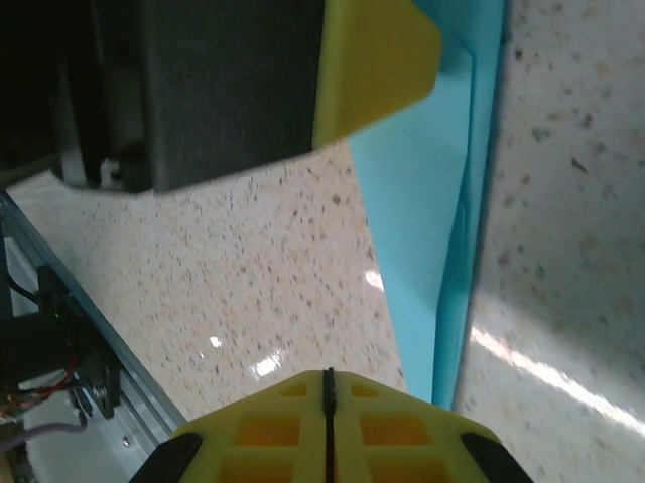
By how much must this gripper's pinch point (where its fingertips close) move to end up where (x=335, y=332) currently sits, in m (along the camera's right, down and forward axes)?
(0.003, 0.001, 0.067)

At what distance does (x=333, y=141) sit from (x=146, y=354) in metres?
0.276

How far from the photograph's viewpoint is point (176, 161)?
0.079 meters

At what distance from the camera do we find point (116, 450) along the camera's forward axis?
37.7 cm

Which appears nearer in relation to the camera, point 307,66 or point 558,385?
point 307,66

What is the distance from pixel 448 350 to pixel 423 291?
0.020 m

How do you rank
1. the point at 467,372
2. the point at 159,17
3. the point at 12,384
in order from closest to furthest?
the point at 159,17 → the point at 467,372 → the point at 12,384

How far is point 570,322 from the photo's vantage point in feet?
0.336

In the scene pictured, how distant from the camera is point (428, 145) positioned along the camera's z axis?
0.120 meters

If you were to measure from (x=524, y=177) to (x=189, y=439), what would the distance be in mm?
99

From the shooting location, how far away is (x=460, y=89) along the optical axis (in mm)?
110

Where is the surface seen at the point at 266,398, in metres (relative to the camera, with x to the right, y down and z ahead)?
(-0.011, 0.029, 0.075)

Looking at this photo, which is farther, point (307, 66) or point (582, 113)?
point (582, 113)

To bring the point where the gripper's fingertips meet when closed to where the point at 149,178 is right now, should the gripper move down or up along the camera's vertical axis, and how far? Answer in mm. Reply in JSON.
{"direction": "up", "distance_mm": 49}

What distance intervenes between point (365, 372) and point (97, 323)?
0.313 metres

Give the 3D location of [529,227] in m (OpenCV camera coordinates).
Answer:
(0.055, -0.005, 0.105)

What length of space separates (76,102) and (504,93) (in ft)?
0.335

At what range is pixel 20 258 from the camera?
532 millimetres

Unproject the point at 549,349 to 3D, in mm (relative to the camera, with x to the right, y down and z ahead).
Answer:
(62, 29, 107)

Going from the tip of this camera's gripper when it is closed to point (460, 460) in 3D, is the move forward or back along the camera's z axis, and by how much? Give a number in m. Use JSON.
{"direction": "back", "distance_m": 0.037}

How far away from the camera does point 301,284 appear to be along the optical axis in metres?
0.169

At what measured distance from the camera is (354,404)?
0.238 ft

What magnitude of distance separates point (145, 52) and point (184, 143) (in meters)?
0.017

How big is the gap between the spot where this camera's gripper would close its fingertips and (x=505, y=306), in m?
0.057

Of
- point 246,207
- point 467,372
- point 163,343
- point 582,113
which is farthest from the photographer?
point 163,343

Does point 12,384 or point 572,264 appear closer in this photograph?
point 572,264

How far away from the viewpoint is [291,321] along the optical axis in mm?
177
